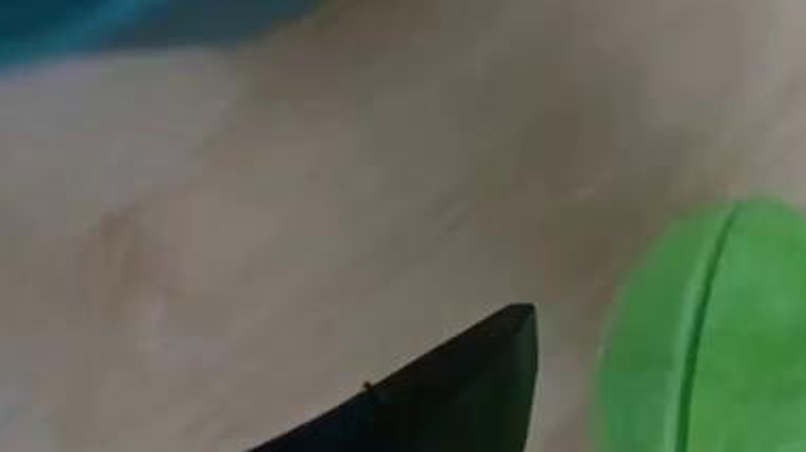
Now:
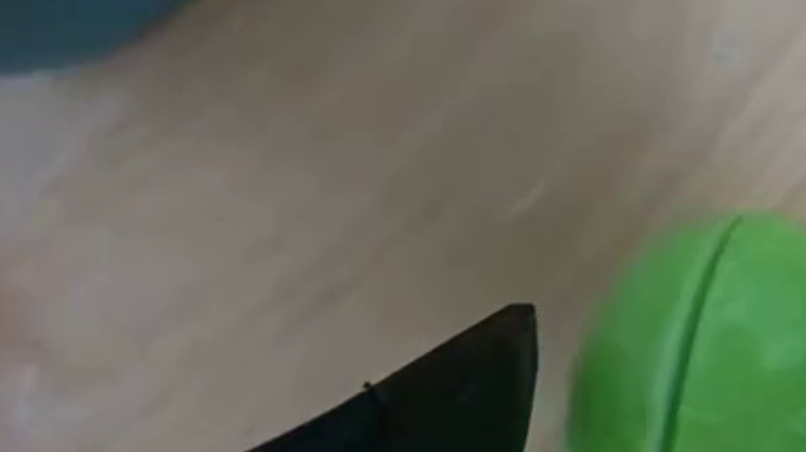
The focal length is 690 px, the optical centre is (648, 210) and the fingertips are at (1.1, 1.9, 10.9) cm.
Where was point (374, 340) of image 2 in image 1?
[443, 303]
